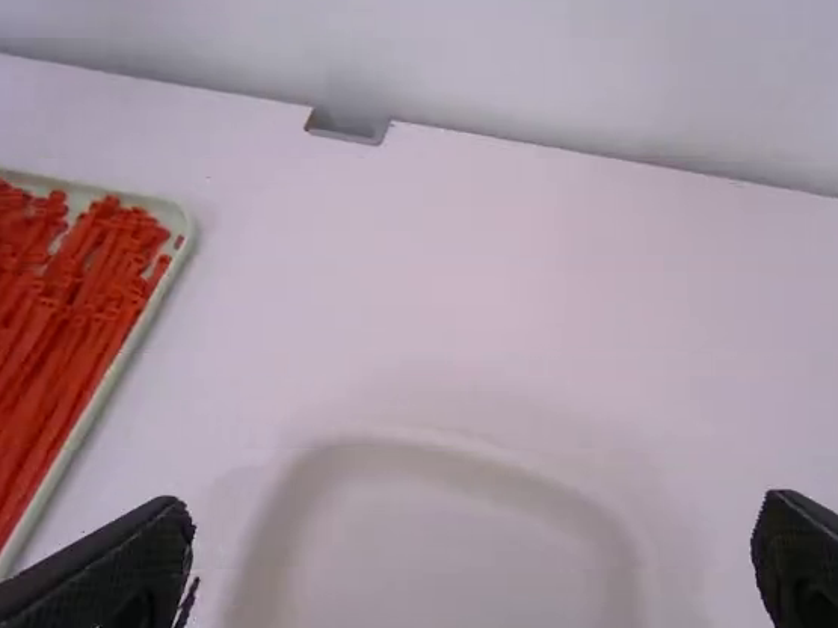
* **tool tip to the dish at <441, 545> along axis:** 15.2 centimeters
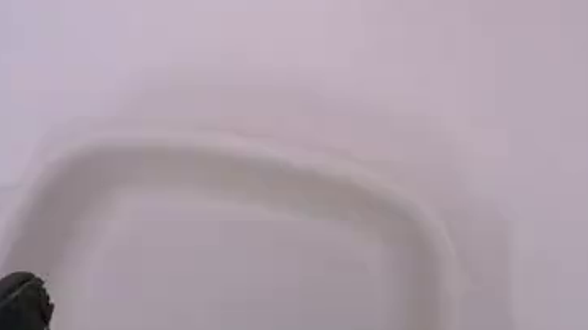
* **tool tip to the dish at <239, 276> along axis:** 15.5 centimeters
